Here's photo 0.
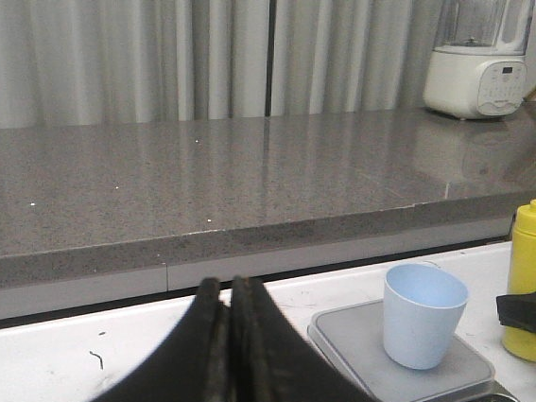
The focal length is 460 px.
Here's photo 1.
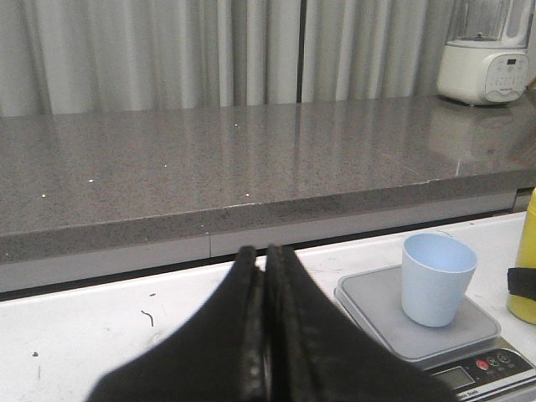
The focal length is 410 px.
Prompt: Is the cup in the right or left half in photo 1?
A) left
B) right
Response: B)

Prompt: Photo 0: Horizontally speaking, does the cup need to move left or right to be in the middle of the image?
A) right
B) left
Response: B)

